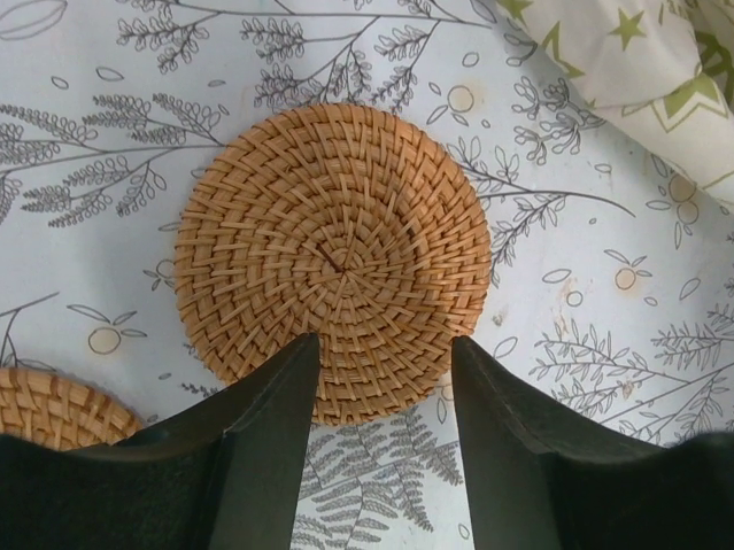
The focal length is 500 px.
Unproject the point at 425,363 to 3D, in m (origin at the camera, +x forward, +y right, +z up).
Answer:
(0.160, 0.019, -0.029)

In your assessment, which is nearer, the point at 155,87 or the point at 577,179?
the point at 155,87

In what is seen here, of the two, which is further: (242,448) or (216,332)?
(216,332)

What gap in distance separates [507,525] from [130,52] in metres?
0.154

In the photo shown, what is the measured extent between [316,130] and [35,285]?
0.092m

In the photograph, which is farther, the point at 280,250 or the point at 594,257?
the point at 594,257

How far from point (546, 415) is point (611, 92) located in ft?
0.333

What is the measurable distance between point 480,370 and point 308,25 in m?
0.117

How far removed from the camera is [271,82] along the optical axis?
15.3cm

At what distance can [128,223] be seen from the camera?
14.8 cm

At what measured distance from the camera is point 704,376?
18.7 cm

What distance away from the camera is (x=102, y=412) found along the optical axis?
144mm

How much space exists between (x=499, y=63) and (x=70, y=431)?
0.576 ft

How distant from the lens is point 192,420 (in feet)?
0.274

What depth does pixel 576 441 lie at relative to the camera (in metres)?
0.069

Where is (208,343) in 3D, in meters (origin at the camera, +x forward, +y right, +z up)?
(0.149, -0.047, -0.021)

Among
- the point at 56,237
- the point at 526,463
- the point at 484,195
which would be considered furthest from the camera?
the point at 484,195

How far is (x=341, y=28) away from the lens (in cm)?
15.6

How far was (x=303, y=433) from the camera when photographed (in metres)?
0.125

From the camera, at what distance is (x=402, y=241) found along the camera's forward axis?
15.5 centimetres

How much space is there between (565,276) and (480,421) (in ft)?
0.308

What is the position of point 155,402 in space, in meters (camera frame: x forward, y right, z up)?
(0.152, -0.064, -0.039)

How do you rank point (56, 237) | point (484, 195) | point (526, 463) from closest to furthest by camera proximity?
1. point (526, 463)
2. point (56, 237)
3. point (484, 195)
